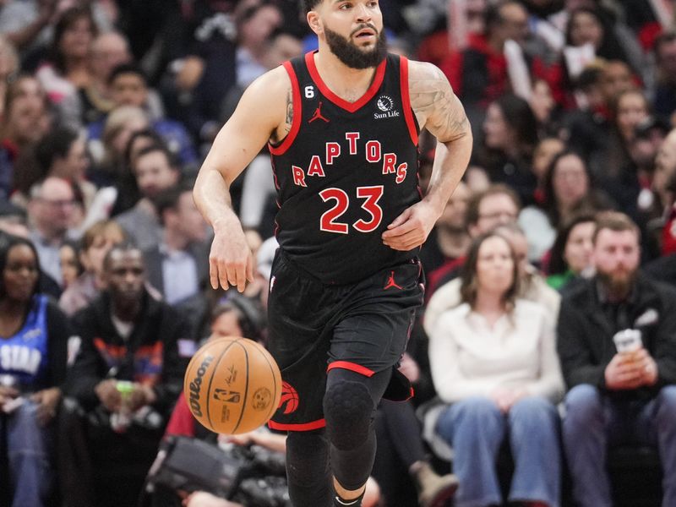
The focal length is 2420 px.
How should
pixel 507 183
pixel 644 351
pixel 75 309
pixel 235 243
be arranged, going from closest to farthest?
pixel 235 243 → pixel 644 351 → pixel 75 309 → pixel 507 183

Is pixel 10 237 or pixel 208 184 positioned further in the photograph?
pixel 10 237

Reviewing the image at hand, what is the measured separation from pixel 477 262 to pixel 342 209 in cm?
536

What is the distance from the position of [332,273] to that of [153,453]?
17.7 ft

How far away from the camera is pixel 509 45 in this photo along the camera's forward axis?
23.3 m

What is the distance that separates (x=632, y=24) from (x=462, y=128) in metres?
17.4

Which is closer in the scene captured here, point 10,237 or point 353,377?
point 353,377

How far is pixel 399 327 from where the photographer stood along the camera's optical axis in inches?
413

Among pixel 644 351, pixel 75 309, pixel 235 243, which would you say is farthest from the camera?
pixel 75 309

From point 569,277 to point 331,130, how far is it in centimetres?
714

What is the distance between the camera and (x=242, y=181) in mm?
20406

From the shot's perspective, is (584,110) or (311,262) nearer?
(311,262)

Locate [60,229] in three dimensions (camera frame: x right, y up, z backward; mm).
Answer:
(-2124, 184, -18547)

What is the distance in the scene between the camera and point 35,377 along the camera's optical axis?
15.5 m

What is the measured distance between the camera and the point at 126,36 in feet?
86.1

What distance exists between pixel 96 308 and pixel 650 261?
4572 mm

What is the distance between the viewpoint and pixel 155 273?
1803cm

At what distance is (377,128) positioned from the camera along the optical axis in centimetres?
1038

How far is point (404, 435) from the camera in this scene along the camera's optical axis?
48.6 ft

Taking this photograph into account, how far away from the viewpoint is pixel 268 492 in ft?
45.4

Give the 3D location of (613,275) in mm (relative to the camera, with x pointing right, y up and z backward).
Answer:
(1728, -140, -15180)

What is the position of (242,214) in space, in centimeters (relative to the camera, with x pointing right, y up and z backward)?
(-77, 32, -1972)

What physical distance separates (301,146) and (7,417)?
509 cm
